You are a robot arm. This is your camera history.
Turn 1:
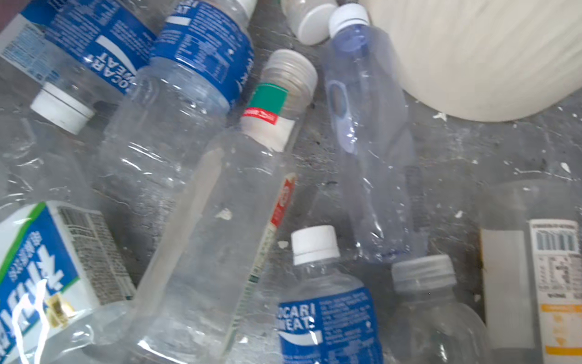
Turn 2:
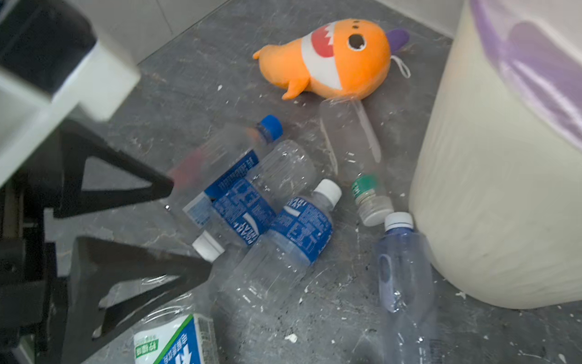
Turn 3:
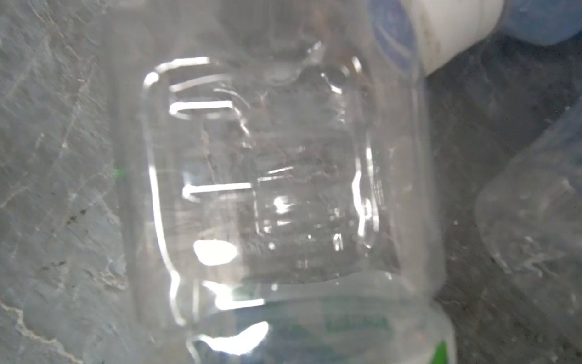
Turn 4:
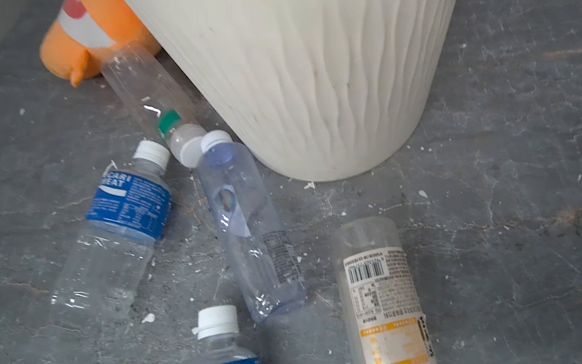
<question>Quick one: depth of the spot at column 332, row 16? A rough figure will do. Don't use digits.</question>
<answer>One hundred fifty-one millimetres</answer>
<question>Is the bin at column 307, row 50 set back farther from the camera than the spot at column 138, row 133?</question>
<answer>No</answer>
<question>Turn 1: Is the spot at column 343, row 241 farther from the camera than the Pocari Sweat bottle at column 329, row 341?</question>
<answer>Yes</answer>
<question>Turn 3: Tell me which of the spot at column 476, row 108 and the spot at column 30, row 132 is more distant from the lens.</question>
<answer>The spot at column 30, row 132</answer>
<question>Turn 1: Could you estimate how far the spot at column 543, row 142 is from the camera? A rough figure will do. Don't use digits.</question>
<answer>Two hundred forty-five millimetres</answer>
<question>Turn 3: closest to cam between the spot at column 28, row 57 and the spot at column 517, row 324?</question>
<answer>The spot at column 517, row 324</answer>
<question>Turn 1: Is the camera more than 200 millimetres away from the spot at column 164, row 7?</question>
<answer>Yes</answer>
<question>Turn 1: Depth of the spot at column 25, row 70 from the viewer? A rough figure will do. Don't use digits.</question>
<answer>Two hundred fifty-two millimetres</answer>
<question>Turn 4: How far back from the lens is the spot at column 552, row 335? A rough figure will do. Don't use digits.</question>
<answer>Two hundred eight millimetres</answer>
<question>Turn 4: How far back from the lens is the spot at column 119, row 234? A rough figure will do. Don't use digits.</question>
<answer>Two hundred ninety-four millimetres</answer>
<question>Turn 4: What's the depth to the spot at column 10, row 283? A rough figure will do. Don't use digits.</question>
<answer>Three hundred seventy-three millimetres</answer>
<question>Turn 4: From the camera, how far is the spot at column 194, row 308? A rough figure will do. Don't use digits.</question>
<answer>Three hundred millimetres</answer>
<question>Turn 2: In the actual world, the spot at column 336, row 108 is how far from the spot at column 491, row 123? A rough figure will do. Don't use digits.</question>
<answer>Two hundred forty-four millimetres</answer>
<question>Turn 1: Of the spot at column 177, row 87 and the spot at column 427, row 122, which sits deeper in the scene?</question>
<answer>The spot at column 427, row 122</answer>
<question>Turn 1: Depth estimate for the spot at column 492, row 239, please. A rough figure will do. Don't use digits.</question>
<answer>Two hundred millimetres</answer>
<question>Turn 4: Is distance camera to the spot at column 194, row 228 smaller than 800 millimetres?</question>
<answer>Yes</answer>
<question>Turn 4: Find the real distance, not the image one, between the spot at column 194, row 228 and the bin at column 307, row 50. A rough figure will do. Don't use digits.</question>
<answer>Two hundred thirty millimetres</answer>
